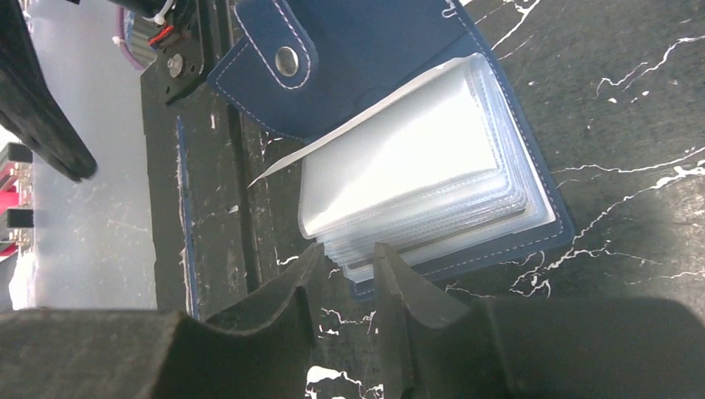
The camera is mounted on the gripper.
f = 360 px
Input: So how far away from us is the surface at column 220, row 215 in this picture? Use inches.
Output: 10.7 inches
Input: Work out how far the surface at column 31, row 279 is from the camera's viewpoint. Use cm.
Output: 54.3 centimetres
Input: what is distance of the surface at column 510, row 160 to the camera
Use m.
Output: 0.133 metres
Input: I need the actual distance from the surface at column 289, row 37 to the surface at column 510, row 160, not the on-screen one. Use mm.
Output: 89 millimetres
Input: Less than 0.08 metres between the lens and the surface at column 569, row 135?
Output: no
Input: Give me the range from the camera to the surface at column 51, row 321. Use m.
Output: 0.034 metres
